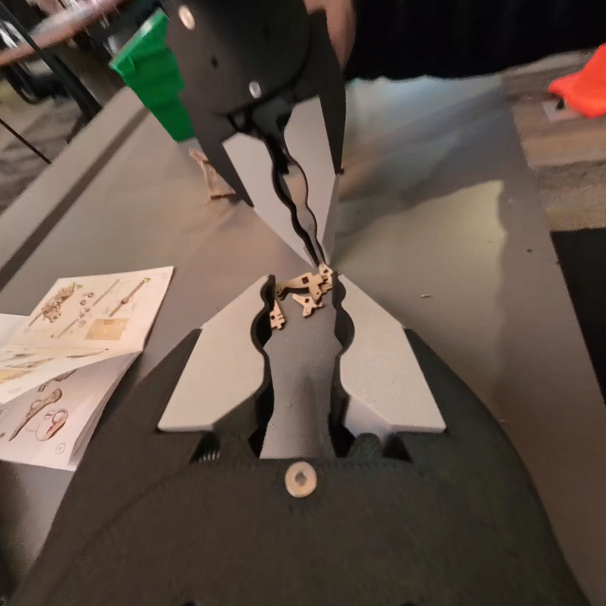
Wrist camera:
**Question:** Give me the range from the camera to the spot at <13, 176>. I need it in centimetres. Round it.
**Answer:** Around 267 centimetres

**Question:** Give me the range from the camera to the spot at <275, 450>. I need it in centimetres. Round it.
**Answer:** Around 15 centimetres

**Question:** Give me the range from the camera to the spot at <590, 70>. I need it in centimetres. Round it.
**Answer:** Around 108 centimetres

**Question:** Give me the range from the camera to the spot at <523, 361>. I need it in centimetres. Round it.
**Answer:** Around 14 centimetres

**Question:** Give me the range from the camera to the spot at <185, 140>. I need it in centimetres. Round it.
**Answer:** Around 40 centimetres

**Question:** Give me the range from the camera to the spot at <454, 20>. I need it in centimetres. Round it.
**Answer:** Around 18 centimetres

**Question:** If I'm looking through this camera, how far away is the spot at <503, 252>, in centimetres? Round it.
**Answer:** Around 18 centimetres

